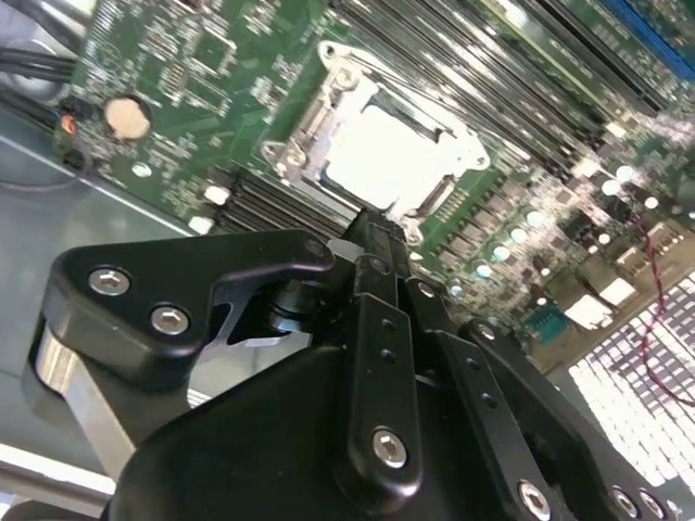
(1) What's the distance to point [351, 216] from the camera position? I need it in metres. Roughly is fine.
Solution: 0.25 m.
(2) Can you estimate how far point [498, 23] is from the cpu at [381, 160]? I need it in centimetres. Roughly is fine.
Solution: 8 cm.
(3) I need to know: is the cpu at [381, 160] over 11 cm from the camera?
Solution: Yes.
